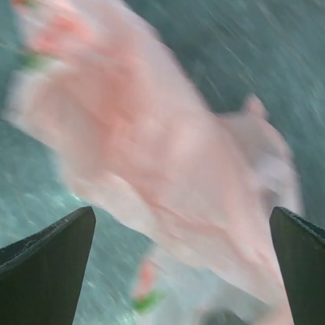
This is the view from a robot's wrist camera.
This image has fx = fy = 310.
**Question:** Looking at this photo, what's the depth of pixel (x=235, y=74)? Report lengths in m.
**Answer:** Around 0.358 m.

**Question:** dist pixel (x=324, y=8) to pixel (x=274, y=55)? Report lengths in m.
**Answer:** Around 0.080 m.

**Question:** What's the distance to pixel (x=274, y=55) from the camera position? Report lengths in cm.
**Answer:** Around 35.2 cm.

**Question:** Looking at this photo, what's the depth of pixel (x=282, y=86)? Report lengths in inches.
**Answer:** Around 13.6 in.

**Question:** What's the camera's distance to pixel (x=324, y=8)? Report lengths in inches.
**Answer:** Around 13.7 in.

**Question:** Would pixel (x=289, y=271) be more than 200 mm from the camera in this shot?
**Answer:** Nope.

